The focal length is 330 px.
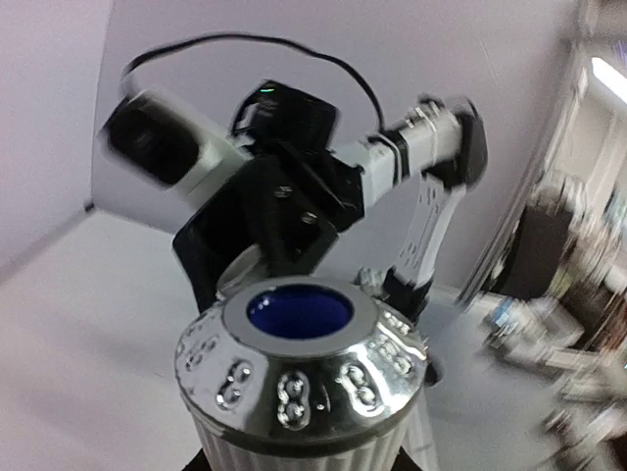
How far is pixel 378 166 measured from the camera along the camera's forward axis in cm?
33.1

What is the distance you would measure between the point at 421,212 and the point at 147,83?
2.129 ft

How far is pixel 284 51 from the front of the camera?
613 millimetres

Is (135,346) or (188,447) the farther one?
(135,346)

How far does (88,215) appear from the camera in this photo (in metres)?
0.720

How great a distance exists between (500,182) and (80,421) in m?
0.911

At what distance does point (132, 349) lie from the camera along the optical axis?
17.92 inches

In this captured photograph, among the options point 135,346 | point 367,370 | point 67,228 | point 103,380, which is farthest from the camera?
point 67,228

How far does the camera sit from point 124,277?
1.932 ft

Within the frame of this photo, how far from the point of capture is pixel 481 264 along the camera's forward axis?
2.528 ft

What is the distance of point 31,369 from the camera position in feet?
1.129

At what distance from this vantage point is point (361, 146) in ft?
1.107

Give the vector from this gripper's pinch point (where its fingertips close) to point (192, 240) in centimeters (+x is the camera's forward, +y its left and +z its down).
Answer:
(8.4, 6.3, -4.5)

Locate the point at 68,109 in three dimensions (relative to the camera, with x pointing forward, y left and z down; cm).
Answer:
(58.4, 53.1, -26.8)

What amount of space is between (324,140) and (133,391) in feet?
1.370

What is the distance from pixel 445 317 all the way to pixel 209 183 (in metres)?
0.750

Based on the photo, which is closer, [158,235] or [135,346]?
[135,346]

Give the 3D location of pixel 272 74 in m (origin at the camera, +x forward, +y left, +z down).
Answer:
(0.636, 0.067, -0.319)

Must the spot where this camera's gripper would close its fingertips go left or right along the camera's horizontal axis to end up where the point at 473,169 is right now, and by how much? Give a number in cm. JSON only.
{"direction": "right", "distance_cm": 24.4}

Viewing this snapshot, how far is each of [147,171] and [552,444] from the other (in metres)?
0.800

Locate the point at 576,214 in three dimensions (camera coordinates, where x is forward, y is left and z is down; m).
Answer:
(1.560, -1.645, -0.091)

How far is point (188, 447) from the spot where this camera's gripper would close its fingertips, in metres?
0.376

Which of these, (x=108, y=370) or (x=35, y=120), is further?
(x=35, y=120)

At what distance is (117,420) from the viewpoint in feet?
1.130

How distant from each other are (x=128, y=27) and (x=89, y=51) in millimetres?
106

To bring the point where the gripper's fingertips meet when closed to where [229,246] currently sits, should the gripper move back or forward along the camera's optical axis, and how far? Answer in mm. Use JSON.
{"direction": "forward", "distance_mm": 93}

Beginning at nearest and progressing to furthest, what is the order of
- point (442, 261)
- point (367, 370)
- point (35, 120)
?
1. point (367, 370)
2. point (35, 120)
3. point (442, 261)
